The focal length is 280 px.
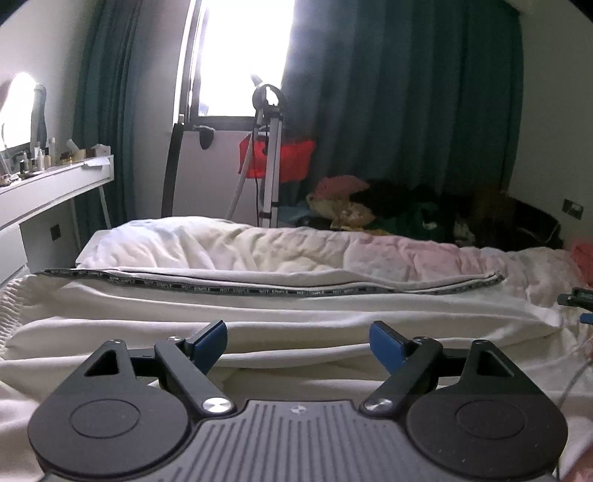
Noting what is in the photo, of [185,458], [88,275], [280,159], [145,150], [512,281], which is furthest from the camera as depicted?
[145,150]

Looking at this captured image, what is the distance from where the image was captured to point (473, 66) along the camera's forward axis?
45.94 inches

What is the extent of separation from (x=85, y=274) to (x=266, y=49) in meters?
1.602

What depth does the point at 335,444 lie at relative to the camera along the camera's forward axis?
0.152 feet

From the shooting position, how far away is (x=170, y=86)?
1.386 m

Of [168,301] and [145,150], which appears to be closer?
[168,301]

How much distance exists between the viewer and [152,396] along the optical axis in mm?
57

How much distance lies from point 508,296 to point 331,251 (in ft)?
1.390

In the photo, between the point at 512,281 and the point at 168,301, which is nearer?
the point at 168,301

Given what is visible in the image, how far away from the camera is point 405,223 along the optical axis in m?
1.288

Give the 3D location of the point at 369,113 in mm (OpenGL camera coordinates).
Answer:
(385, 747, -1284)

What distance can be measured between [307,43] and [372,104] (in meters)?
0.499

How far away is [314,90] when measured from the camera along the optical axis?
50.19 inches

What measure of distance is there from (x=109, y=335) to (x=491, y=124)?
2021mm

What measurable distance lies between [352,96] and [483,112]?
0.877 metres

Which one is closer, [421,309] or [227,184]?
[421,309]

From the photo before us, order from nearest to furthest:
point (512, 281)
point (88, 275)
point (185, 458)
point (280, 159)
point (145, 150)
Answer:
point (185, 458) → point (88, 275) → point (512, 281) → point (280, 159) → point (145, 150)

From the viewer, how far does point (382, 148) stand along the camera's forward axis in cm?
137.2

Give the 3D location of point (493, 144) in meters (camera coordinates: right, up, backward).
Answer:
(1.272, 0.716, -1.338)

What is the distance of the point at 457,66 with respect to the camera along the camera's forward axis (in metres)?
1.142

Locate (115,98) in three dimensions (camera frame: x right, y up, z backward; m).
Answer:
(-1.176, 1.020, -1.296)

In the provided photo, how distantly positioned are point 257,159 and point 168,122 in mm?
836

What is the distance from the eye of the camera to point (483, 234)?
1314mm
